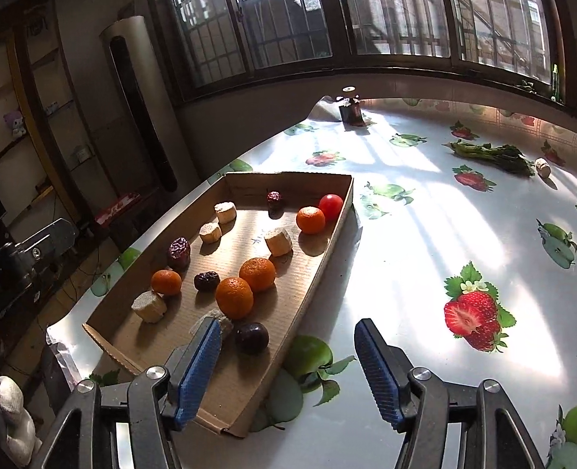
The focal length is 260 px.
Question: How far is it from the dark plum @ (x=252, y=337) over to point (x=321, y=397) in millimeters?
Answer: about 69 millimetres

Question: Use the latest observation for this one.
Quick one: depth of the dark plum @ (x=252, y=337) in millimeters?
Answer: about 180 millimetres

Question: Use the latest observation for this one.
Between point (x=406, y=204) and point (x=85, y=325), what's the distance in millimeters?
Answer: about 399 millimetres

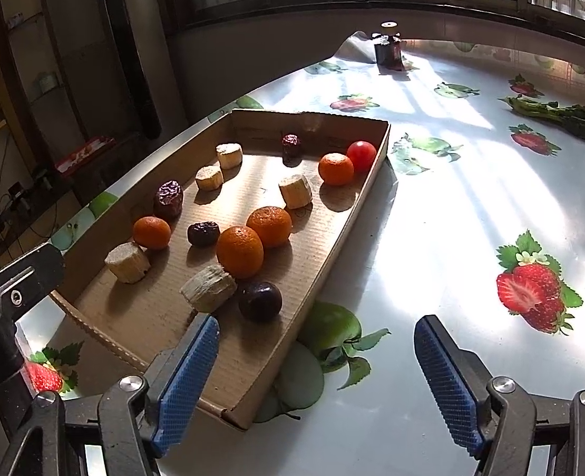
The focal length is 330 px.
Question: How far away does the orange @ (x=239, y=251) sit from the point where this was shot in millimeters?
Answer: about 209 millimetres

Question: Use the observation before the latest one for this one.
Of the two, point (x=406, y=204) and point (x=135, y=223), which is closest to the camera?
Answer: point (x=406, y=204)

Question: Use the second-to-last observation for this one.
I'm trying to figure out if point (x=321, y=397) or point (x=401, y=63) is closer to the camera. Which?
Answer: point (x=321, y=397)

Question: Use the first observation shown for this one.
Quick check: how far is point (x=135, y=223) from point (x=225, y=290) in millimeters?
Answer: about 1772 millimetres

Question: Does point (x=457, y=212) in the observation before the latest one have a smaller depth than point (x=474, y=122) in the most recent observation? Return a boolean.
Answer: true

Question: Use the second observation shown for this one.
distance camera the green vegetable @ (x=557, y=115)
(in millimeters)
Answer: about 342 millimetres

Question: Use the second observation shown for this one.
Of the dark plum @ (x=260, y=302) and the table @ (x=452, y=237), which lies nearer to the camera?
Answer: the dark plum

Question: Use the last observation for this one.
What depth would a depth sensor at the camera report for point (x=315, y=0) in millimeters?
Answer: about 1281 millimetres

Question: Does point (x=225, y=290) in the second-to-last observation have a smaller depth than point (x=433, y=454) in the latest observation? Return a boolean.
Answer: false

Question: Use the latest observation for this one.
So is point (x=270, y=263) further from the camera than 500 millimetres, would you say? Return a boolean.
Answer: false

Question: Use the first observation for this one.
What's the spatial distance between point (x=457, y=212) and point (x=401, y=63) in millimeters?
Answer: about 1239 millimetres

